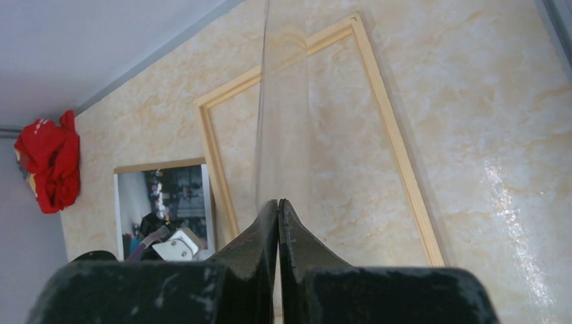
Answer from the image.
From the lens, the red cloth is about 29.1 in away.
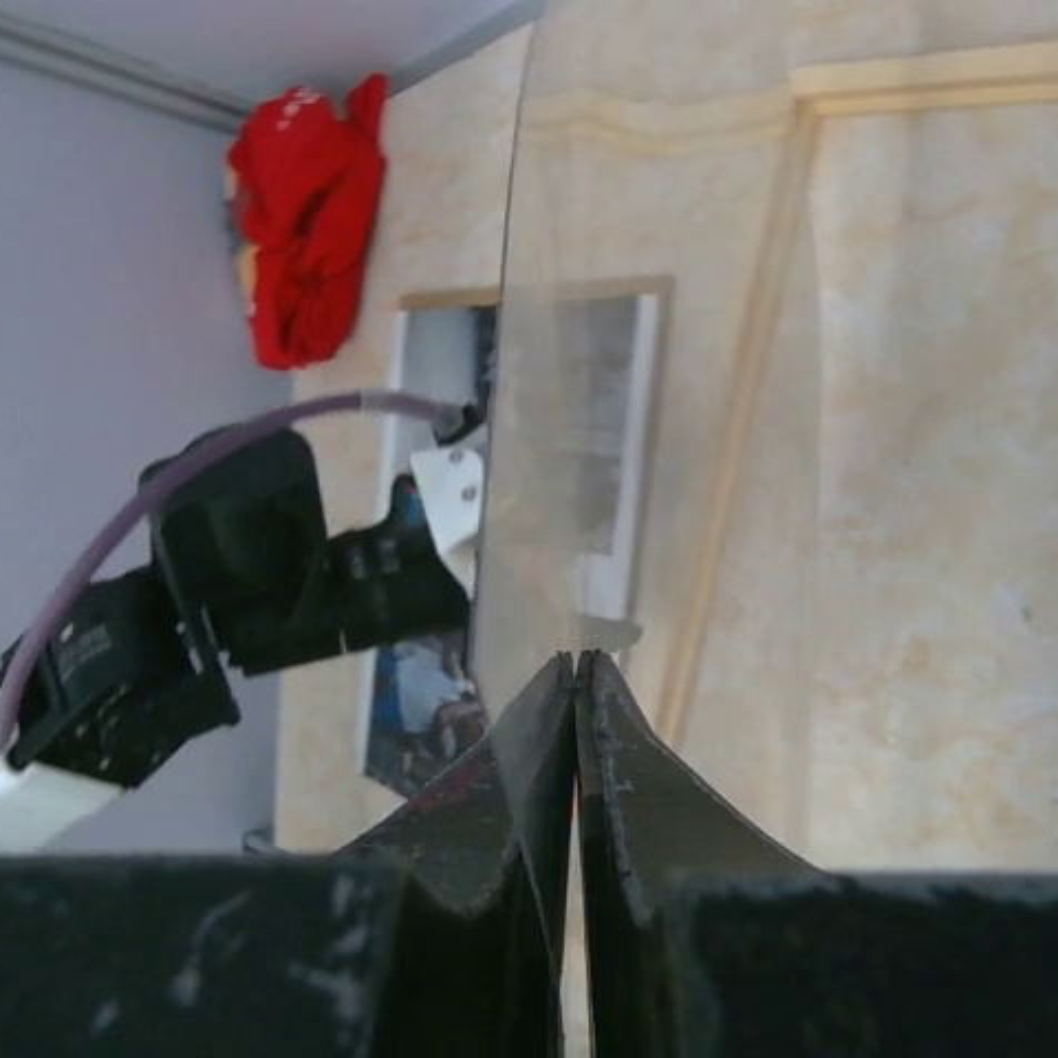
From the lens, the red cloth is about 32.4 in away.
